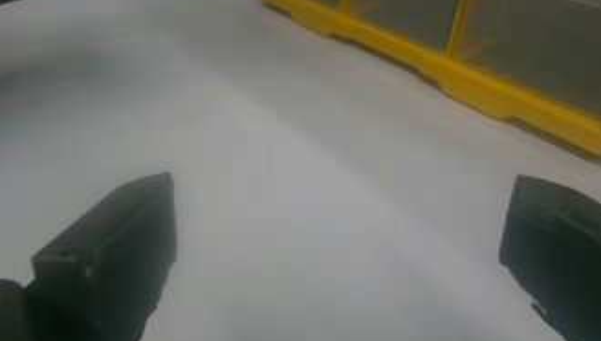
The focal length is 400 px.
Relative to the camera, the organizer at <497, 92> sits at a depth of 11 in.
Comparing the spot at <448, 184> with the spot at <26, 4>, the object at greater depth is the spot at <26, 4>.
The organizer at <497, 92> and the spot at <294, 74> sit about 6 in from each other.
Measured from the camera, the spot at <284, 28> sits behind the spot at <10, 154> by 6 in.
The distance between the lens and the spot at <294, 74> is 14 in.
